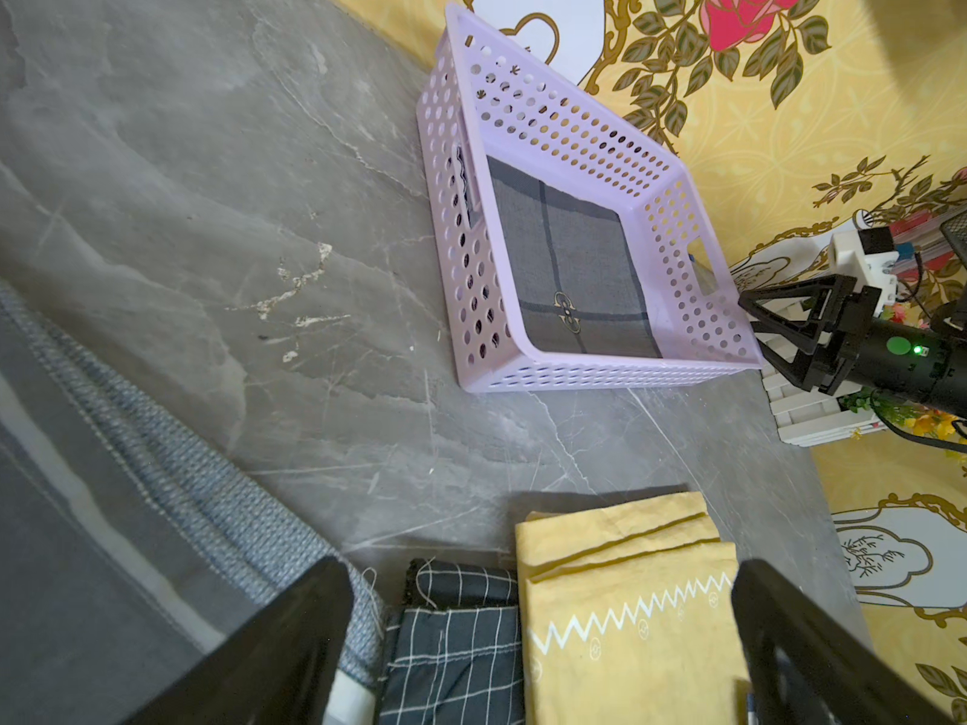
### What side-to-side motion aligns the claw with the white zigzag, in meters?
0.118 meters to the right to line up with the white zigzag.

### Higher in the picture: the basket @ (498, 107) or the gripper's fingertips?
The basket @ (498, 107) is higher in the picture.

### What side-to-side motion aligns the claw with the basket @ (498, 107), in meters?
0.033 meters to the left to line up with the basket.

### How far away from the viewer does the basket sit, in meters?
Approximately 0.359 meters.

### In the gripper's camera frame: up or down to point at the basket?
Move the hand up.

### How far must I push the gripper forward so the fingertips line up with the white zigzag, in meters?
That'd be 0.140 meters.

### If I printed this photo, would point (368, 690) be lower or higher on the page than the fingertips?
Point (368, 690) is lower in the photo.

